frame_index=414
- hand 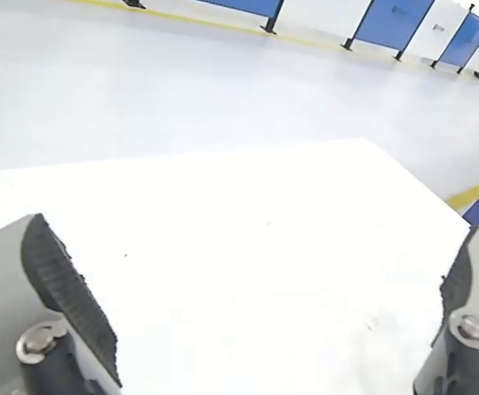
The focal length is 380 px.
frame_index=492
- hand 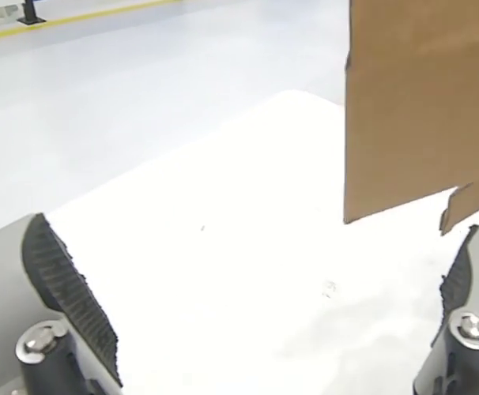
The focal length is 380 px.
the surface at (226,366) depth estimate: 33.6 centimeters
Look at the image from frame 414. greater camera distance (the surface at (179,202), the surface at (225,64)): The surface at (225,64)
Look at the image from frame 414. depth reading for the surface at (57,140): 146.8 centimeters
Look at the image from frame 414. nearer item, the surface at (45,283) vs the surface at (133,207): The surface at (45,283)
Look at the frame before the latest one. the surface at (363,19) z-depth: 420.0 centimeters
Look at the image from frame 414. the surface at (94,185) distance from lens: 41.2 centimeters
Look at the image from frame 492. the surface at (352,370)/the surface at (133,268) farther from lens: The surface at (133,268)
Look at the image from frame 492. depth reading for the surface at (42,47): 238.1 centimeters
